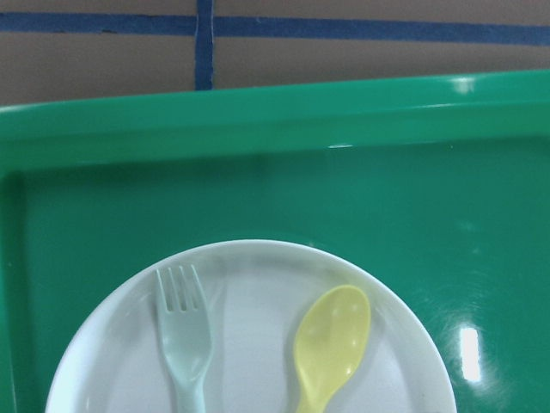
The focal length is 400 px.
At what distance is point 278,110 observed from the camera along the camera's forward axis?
166 millimetres

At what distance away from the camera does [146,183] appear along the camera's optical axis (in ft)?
0.64

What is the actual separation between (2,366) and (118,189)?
3.99 inches

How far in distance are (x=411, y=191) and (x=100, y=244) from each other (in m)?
0.15

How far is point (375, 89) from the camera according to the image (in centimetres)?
16.7

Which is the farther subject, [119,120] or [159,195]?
[159,195]

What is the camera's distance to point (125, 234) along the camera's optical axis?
196 mm

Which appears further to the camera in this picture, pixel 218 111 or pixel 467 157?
pixel 467 157

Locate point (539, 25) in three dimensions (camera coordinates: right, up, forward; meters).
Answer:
(0.133, 0.092, 0.200)

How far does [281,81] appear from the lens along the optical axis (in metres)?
0.20

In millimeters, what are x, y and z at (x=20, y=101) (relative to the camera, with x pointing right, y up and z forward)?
(-125, 53, 195)

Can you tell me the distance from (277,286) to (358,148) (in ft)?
0.26

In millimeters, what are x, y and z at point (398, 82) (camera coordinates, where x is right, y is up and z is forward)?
(51, 53, 167)

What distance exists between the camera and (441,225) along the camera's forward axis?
0.655 feet

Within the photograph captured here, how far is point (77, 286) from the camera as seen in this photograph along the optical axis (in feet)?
0.64

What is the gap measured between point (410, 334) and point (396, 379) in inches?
1.09

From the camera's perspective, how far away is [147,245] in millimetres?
197

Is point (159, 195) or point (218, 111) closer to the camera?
point (218, 111)

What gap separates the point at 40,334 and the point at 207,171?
114 millimetres

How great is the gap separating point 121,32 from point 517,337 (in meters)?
0.25

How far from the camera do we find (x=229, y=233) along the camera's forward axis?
7.77 inches
